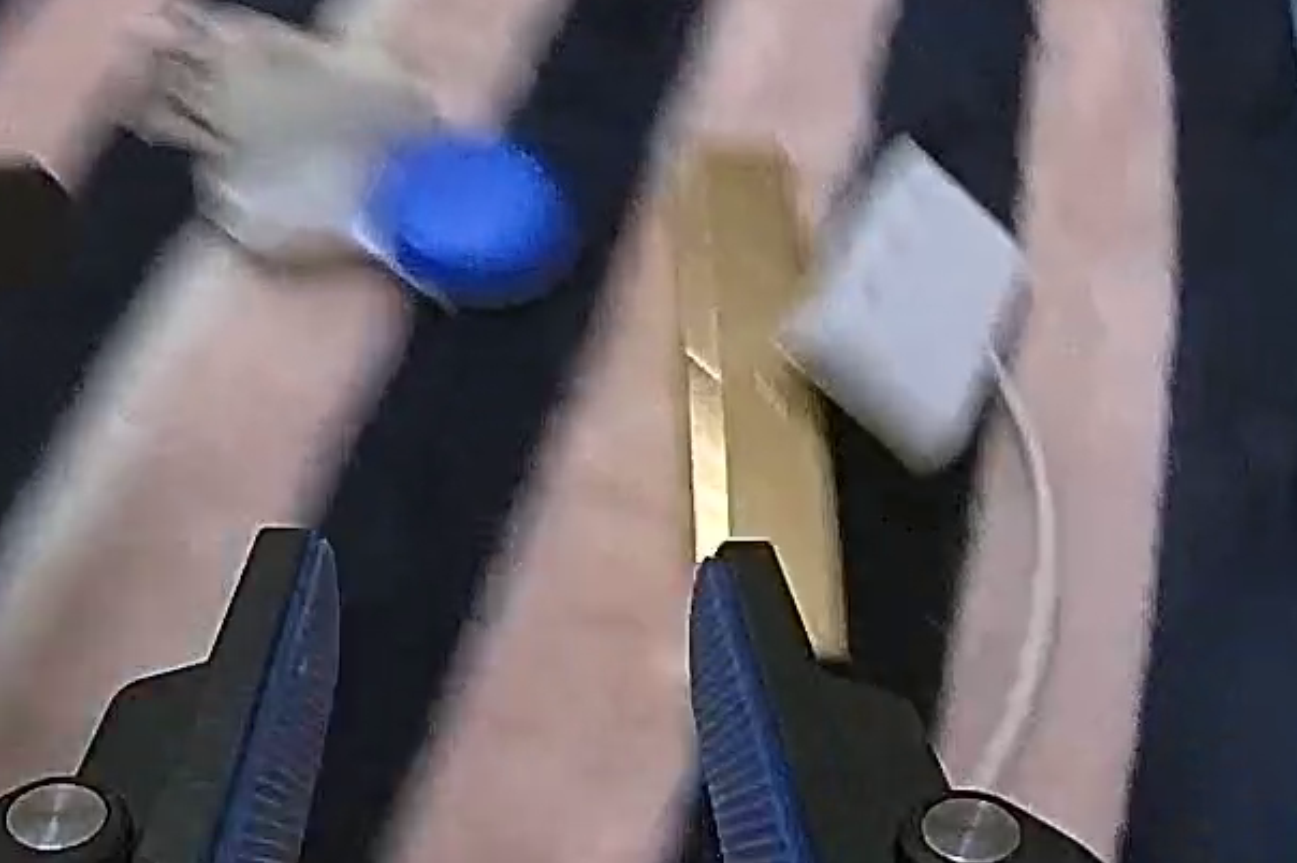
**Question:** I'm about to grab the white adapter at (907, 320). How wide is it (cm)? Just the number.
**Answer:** 3.3

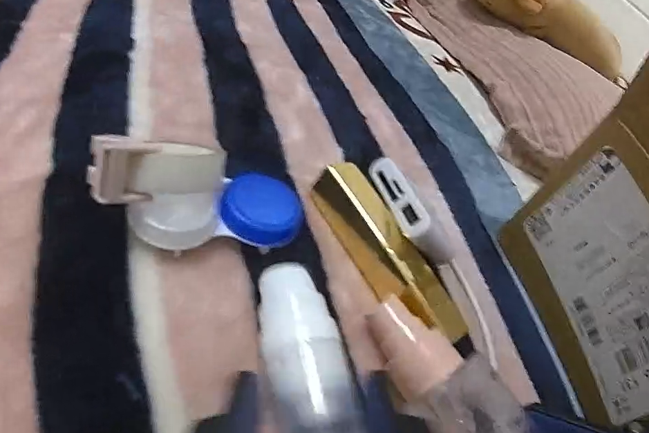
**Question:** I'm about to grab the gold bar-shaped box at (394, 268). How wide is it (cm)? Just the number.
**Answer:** 2.3

